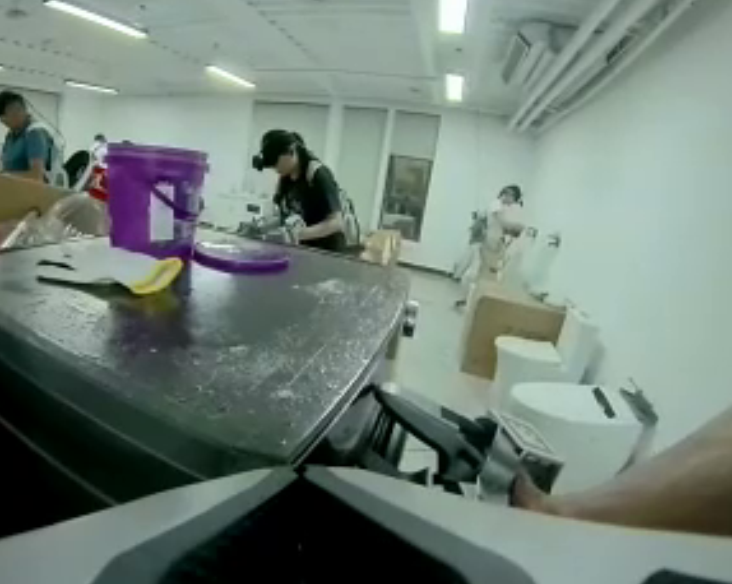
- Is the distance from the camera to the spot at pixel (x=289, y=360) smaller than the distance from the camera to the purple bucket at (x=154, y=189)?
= Yes.
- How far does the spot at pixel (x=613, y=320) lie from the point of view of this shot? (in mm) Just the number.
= 2373
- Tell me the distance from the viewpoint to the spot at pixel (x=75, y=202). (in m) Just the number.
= 0.743
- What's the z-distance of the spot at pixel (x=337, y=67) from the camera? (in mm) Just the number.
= 4667
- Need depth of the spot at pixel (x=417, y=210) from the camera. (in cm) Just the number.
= 483.0
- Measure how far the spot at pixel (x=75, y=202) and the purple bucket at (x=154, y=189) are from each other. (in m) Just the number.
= 0.476
